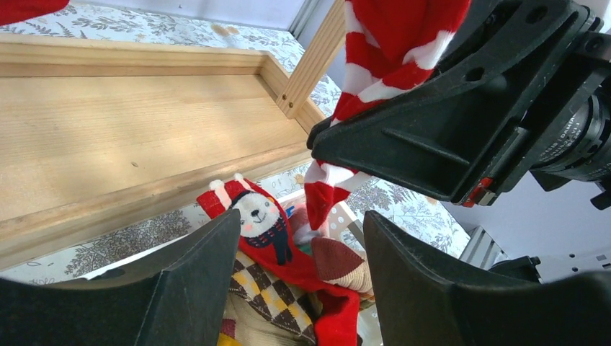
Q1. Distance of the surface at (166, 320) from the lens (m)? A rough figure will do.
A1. 0.07 m.

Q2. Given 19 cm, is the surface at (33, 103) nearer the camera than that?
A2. No.

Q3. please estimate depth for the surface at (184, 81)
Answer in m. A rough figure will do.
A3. 0.49 m.

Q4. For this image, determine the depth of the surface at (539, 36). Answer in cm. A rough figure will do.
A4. 13 cm.

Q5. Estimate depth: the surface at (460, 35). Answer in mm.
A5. 156 mm.

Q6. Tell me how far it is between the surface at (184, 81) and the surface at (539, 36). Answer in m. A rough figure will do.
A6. 0.48 m.

